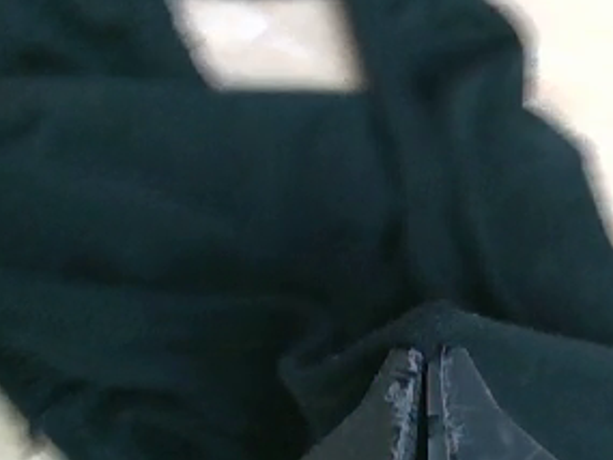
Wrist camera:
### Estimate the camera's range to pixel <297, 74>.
258 millimetres

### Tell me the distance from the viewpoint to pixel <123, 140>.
232 millimetres

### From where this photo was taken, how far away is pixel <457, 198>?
273 millimetres

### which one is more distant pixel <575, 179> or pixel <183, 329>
Pixel <575, 179>

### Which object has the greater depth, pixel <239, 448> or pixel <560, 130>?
Pixel <560, 130>

